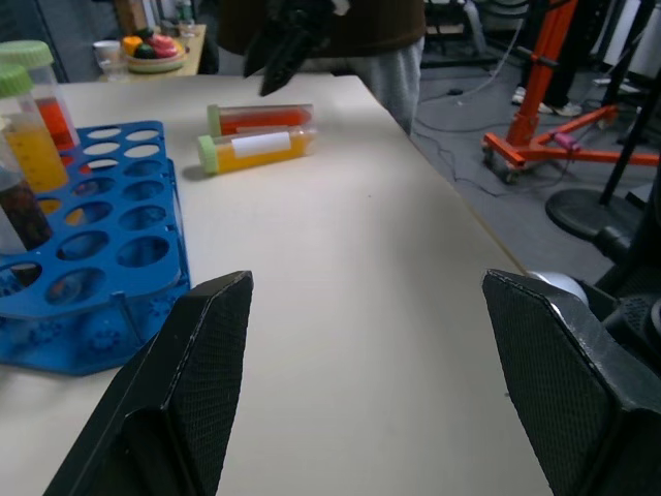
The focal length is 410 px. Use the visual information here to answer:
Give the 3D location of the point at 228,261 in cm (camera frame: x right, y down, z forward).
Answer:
(-7.1, 0.8, 28.3)

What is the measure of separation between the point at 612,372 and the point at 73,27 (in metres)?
1.333

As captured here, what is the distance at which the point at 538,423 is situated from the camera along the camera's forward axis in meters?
0.076

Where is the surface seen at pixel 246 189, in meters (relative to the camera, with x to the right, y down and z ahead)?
(-0.076, -0.054, 0.366)

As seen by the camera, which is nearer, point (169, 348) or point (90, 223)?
point (169, 348)

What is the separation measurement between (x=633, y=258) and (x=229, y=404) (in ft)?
2.078

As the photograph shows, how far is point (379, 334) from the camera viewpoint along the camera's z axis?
232 mm

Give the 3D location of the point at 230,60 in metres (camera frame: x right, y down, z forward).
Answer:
(-0.172, -0.326, 0.699)

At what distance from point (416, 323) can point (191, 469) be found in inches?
7.43

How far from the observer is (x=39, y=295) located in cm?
19.3

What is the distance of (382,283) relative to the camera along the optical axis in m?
0.266

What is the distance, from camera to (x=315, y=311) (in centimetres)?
24.5

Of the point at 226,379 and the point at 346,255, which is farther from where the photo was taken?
the point at 346,255

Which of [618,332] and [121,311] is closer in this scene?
[121,311]

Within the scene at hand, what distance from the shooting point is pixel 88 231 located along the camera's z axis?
0.235 m

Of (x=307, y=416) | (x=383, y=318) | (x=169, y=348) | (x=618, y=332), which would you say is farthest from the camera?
(x=618, y=332)

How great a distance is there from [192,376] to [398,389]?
6.16 inches

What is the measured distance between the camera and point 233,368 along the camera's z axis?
0.088m

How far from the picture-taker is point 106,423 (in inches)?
2.27

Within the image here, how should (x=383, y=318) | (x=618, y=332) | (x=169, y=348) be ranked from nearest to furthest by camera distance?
(x=169, y=348) < (x=383, y=318) < (x=618, y=332)

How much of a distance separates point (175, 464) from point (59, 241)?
0.696 feet

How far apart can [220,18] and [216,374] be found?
0.741 m

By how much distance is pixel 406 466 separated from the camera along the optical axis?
0.568ft
